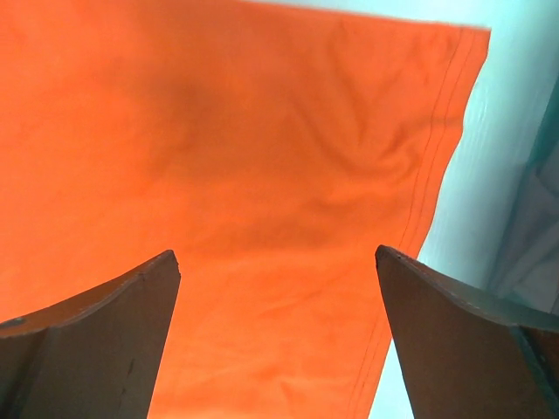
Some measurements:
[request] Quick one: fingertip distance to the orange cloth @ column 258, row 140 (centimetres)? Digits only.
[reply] 7.5
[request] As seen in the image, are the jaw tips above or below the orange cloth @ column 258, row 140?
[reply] below
